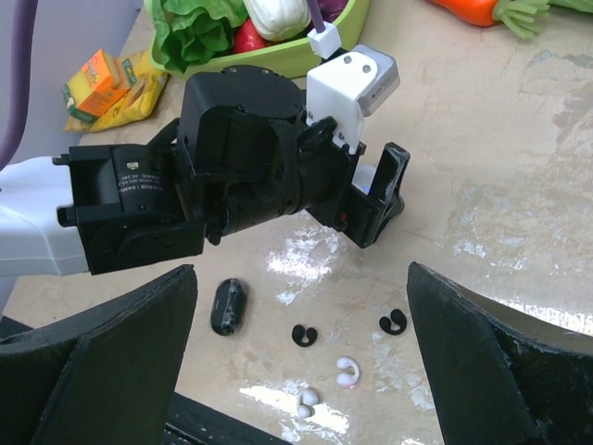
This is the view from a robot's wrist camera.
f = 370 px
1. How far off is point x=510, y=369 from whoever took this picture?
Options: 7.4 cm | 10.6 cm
7.4 cm
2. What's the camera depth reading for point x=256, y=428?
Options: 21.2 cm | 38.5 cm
38.5 cm
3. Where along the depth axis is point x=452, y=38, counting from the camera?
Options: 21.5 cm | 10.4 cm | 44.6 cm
44.6 cm
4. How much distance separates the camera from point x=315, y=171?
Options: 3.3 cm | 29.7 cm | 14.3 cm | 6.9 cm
29.7 cm
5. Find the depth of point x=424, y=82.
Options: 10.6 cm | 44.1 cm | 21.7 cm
44.1 cm
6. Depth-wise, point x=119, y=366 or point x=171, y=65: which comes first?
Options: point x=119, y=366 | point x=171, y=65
point x=119, y=366
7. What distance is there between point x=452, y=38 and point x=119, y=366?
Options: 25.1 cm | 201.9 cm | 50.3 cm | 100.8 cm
50.3 cm
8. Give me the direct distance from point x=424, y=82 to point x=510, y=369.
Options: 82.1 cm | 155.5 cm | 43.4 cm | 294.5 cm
43.4 cm
